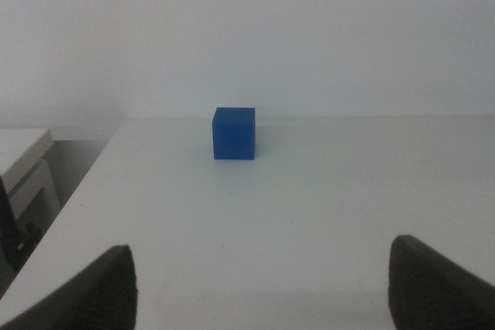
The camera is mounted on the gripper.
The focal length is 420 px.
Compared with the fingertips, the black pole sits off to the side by 262 mm left.
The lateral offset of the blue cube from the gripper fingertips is 27 mm left.
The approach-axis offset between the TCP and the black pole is 301 mm.
